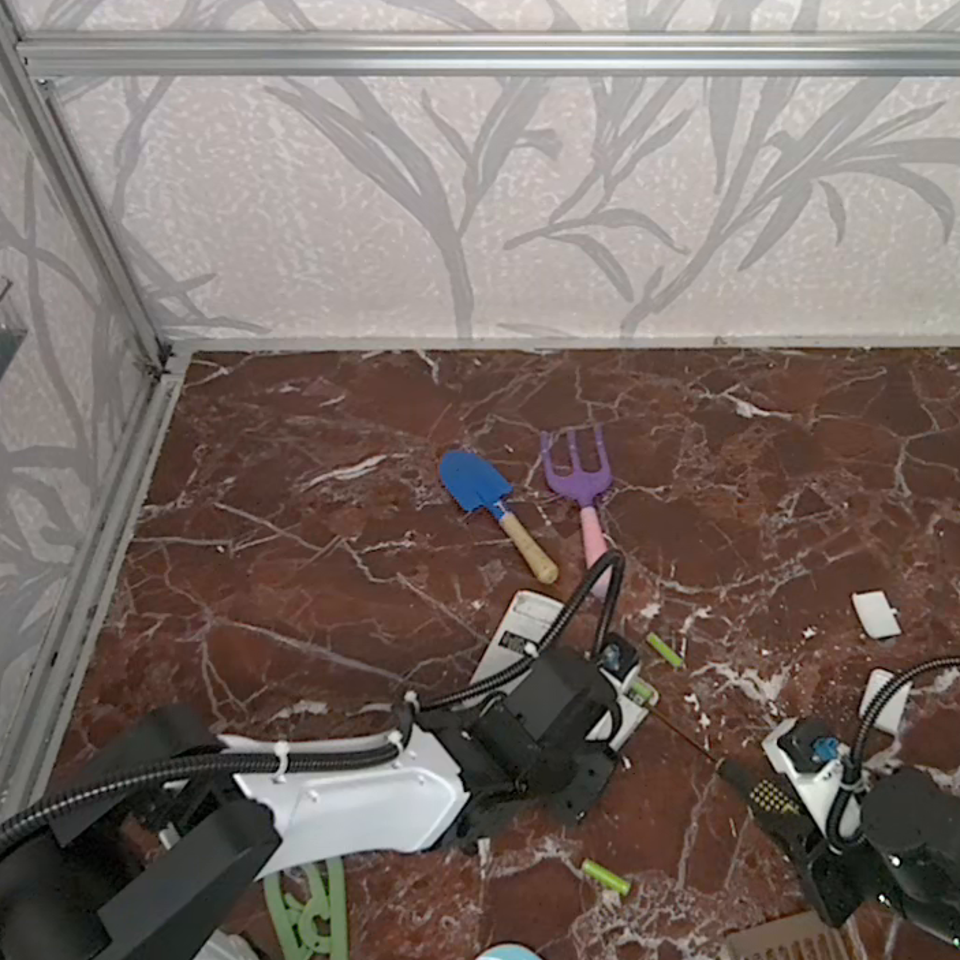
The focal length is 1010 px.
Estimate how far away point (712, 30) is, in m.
0.980
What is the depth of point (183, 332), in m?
1.277
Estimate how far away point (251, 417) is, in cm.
118.5
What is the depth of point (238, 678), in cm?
96.5
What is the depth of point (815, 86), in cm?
103.0
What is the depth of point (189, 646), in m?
0.992
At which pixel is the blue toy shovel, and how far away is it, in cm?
(471, 481), 114.0 cm
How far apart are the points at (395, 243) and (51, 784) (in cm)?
65.6
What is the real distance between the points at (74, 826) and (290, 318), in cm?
88.0
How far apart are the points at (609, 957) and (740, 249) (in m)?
0.765
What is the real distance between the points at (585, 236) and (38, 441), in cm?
63.1
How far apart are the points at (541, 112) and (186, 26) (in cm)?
35.2
